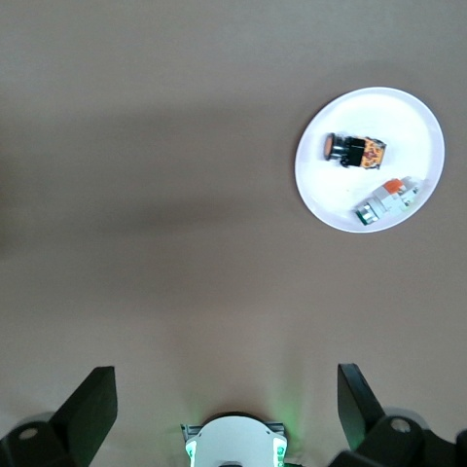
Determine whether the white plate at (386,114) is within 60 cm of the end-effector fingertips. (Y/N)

Y.

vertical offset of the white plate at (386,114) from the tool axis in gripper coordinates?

Up: 17.2 cm.

